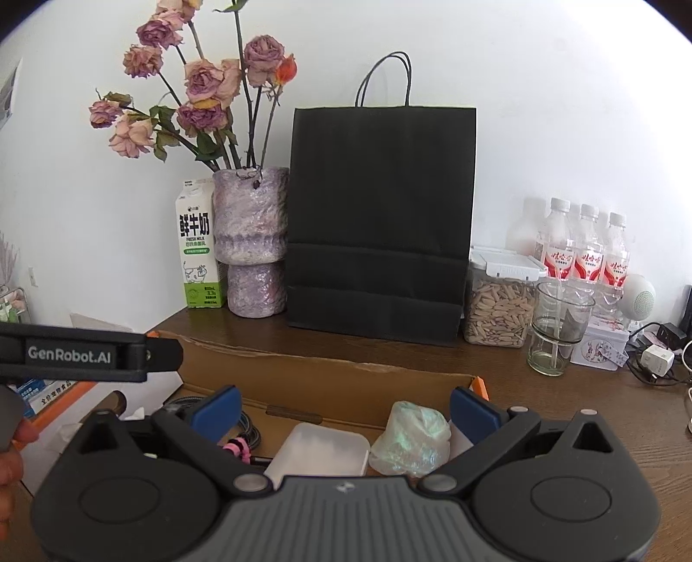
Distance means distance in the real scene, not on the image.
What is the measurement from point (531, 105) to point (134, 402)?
2.229 ft

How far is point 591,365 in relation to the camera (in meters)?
0.376

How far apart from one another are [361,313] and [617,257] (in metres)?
0.449

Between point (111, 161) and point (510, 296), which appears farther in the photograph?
point (111, 161)

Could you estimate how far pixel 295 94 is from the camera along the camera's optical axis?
462 millimetres

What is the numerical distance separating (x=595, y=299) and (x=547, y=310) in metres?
0.182

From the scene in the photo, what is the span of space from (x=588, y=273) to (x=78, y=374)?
60.0cm

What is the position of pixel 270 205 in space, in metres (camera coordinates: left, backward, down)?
(0.114, -0.457, -0.161)

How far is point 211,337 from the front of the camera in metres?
0.463

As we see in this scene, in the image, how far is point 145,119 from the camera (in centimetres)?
34.2

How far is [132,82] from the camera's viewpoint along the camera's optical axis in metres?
0.507

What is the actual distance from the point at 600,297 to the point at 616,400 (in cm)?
20.2

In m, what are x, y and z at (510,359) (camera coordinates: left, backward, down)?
(-0.231, -0.411, 0.066)

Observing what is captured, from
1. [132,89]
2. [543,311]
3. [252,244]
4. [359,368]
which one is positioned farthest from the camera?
[132,89]

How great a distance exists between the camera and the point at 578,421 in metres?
0.070

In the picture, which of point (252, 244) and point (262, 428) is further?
point (252, 244)

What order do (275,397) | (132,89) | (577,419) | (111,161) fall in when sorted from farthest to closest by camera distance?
(111,161) > (132,89) > (275,397) > (577,419)

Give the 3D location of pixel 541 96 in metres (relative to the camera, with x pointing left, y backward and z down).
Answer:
(-0.321, -0.365, -0.356)

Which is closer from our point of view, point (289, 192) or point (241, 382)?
point (241, 382)

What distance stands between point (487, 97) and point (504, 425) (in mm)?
527

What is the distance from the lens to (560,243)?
0.413 meters

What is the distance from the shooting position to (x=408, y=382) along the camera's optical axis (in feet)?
0.875

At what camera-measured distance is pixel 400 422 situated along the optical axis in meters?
0.224
